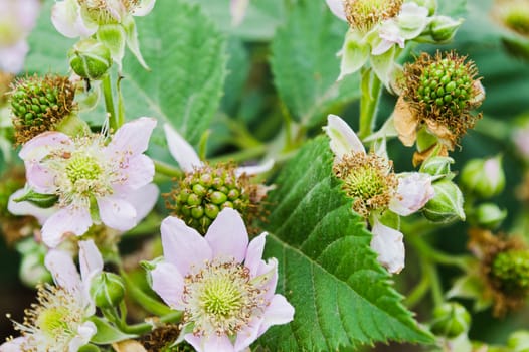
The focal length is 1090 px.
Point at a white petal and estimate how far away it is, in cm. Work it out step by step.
Pixel: (183, 245)
Opposite edges: (163, 220), (200, 266)
Size in pixels = √((200 - 163)² + (266 - 220)²) = 59 px
True size ≈ 1.1 cm
Depth = focal length × true size / size in pixels = 1090 × 1.1 / 59 = 20.3 cm
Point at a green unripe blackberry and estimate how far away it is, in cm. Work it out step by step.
Pixel: (209, 195)
Opposite edges: (169, 208), (247, 181)
Size in pixels = √((247 - 169)² + (208 - 181)²) = 83 px
True size ≈ 1.6 cm
Depth = focal length × true size / size in pixels = 1090 × 1.6 / 83 = 21.0 cm
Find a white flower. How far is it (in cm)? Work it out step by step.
Pixel: (378, 195)
Opposite edges: (334, 115), (402, 266)
Size in pixels = √((402 - 334)² + (266 - 115)²) = 166 px
True size ≈ 3.0 cm
Depth = focal length × true size / size in pixels = 1090 × 3.0 / 166 = 19.7 cm
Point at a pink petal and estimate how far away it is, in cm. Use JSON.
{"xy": [228, 235], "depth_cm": 20.0}
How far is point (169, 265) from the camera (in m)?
0.20
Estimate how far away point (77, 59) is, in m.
0.20
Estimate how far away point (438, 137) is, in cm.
20.6
